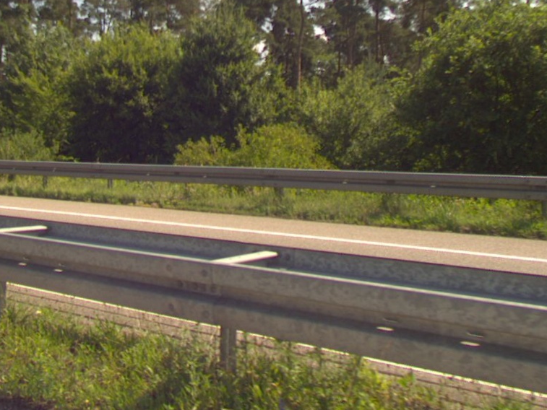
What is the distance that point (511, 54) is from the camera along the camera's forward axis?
28.7 meters

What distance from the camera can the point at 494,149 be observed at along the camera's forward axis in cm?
2877

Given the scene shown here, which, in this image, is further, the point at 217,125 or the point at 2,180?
the point at 217,125

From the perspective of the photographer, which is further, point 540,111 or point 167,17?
point 167,17

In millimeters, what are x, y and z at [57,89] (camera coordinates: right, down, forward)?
(-12229, -6254, 39236)

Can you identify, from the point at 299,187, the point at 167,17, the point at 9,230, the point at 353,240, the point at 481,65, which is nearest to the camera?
the point at 353,240

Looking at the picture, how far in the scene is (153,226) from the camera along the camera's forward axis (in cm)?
1058

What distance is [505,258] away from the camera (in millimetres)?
8216

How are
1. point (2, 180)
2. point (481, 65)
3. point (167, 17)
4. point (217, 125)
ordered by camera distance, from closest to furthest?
point (2, 180), point (481, 65), point (217, 125), point (167, 17)

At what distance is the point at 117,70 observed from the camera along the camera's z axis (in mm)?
36133

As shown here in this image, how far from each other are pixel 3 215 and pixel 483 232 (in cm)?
760

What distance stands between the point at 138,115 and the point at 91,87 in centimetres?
278

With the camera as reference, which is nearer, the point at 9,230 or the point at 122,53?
the point at 9,230

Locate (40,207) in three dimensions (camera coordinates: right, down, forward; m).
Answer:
(-4.36, 0.08, 13.11)

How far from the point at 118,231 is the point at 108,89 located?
1060 inches

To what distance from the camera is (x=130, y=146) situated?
118ft

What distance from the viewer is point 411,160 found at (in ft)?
113

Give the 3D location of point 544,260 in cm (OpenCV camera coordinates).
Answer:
(270, 51, 801)

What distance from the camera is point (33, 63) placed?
48264mm

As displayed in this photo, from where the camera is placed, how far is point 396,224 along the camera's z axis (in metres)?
10.4

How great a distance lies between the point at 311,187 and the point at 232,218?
1.32 metres

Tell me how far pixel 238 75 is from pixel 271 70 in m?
2.06

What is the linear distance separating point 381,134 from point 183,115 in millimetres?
9157
